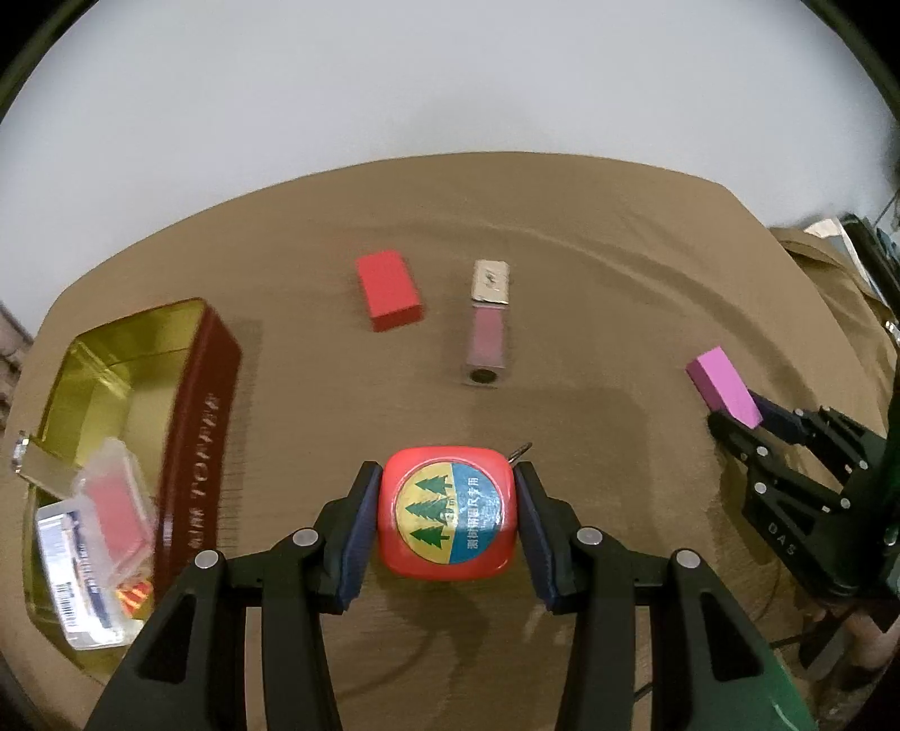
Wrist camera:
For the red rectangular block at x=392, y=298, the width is 0.03 metres.
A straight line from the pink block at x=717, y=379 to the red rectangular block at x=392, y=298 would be 0.19 metres long.
